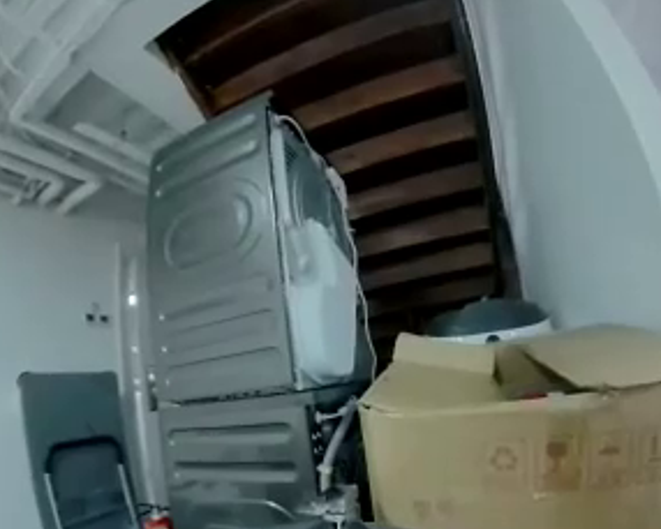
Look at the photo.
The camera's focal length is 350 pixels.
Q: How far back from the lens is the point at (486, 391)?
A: 665 millimeters
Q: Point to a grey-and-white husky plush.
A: This photo doesn't show any grey-and-white husky plush.
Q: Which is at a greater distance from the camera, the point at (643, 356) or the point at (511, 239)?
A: The point at (511, 239)
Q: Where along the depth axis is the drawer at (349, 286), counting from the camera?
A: I don't see any drawer in this image.
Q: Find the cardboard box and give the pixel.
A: (572, 446)
